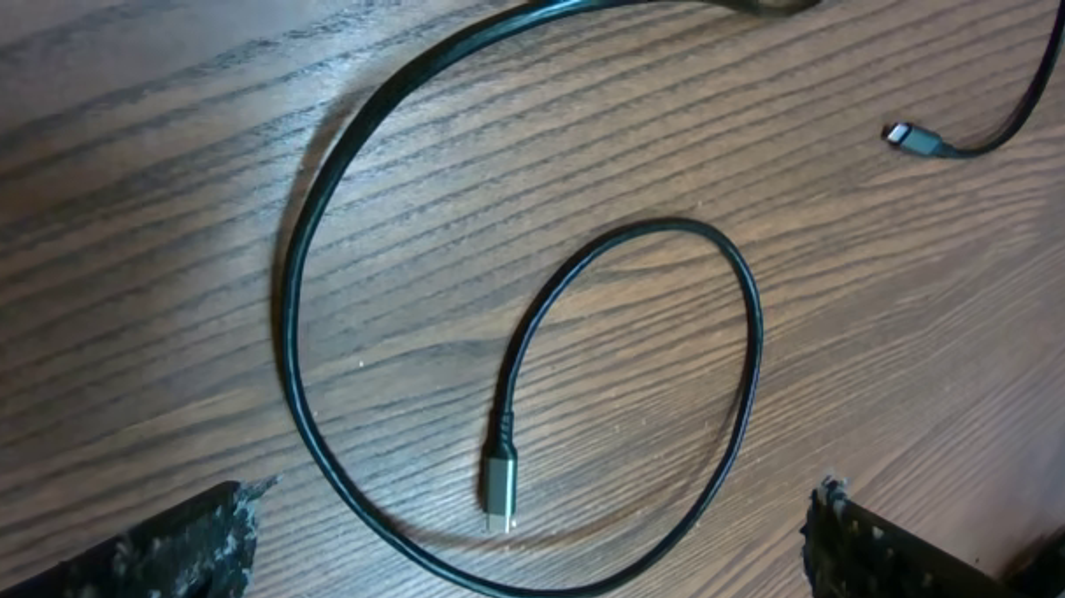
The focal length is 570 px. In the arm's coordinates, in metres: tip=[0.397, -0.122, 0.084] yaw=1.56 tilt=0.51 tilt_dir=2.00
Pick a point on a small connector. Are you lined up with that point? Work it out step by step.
Small connector: at (918, 141)
Spot straight below the gripper: (398, 358)
Gap right in the image ≈ 0.240 m
Gap up in the image ≈ 0.074 m
Image right, in the arm's axes = (cos(yaw), sin(yaw)) = (cos(1.56), sin(1.56)) = (0.011, 1.000)
Image up, in the arm's axes = (-sin(yaw), cos(yaw)) = (-1.000, 0.011)
Move = gap right × image right + gap up × image up = 0.240 × (0.011, 1.000) + 0.074 × (-1.000, 0.011) = (-0.071, 0.241) m
Goal = tip + move = (0.397, -0.122) + (-0.071, 0.241) = (0.326, 0.119) m
Length of the move = √((-0.071)² + 0.241²) = 0.251 m
Lined up (within 0.02 m)? 0.251 ≥ 0.02, so no
